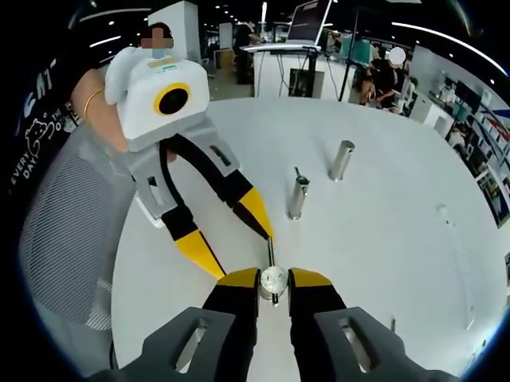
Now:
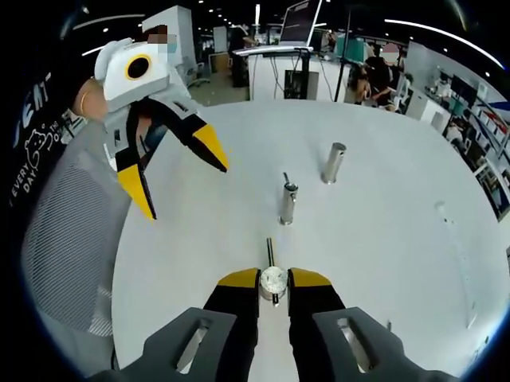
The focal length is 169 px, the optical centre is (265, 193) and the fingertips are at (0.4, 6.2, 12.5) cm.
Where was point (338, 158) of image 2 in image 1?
[346, 156]
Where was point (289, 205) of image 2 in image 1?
[299, 200]
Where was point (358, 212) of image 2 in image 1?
[365, 210]
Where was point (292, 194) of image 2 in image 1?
[303, 188]
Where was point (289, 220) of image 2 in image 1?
[298, 215]
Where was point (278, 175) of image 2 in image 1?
[286, 171]
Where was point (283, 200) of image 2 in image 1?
[293, 195]
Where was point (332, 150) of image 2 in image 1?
[341, 147]
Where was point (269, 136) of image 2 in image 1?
[276, 132]
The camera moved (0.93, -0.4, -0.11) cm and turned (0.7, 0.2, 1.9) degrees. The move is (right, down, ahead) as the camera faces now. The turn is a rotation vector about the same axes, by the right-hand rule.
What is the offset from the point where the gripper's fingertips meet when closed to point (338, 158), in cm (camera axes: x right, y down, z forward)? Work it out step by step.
In image 1: (346, 156)
Lens distortion: small
Corrected for the turn = (346, 156) rotated by (-0.7, -0.2, -1.9) degrees = (344, 156)
Parallax in x = 344 - 338 = 6 px, too small to triangulate
Estimated depth ≈ 20.8 cm
Right of the camera ≈ 9.7 cm
Down from the camera ≈ -4.7 cm
From the fingertips = (right, down, depth) - fingertips = (9.7, -4.7, 20.8) - (0.4, 6.2, 12.5) = (9.3, -10.9, 8.3) cm
Between the fingers? no
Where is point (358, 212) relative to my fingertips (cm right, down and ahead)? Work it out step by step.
In image 1: (365, 210)
Lens distortion: too large to triangulate
Estimated depth ≈ 21.4 cm
Right of the camera ≈ 13.3 cm
Down from the camera ≈ 2.6 cm
From the fingertips = (right, down, depth) - fingertips = (13.3, 2.6, 21.4) - (0.4, 6.2, 12.5) = (12.9, -3.6, 8.9) cm
Between the fingers? no
